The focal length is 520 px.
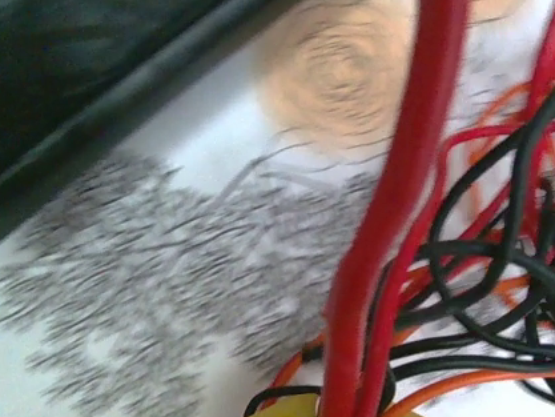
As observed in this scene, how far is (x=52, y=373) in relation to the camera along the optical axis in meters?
0.105

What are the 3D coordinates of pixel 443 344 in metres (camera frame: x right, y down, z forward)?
(0.034, 0.028, 0.102)

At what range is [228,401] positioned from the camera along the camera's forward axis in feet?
0.345

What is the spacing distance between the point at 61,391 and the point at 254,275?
0.146 feet

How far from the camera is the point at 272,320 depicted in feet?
0.355

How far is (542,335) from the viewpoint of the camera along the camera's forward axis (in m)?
0.106

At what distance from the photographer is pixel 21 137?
0.078 metres

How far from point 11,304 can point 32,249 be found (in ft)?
0.038

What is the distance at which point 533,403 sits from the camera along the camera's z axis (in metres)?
0.106

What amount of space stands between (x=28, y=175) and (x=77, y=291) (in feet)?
0.120

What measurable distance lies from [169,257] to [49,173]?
0.036 meters

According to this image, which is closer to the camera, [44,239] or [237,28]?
[237,28]

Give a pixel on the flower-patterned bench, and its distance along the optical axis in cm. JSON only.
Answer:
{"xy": [145, 275], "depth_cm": 10.9}

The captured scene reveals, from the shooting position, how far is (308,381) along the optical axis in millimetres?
106

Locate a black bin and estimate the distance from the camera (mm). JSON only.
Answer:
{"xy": [52, 36], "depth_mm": 76}

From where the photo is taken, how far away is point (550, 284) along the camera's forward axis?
0.292 ft

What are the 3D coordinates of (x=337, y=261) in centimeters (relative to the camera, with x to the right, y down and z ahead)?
(1.3, 1.2, 11.1)

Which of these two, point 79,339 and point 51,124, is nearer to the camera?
point 51,124
